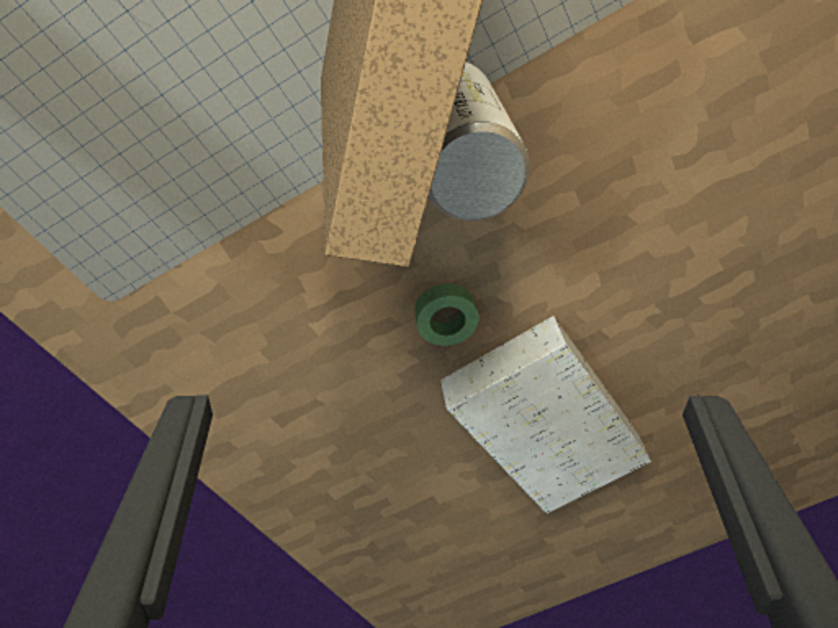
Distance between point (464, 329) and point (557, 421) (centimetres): 13.9 centimetres
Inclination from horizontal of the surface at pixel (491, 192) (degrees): 0°
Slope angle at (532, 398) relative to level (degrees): 0°
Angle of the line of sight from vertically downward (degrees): 38°
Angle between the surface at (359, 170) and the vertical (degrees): 90°
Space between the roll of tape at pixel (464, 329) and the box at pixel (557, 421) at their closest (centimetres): 4.2 centimetres
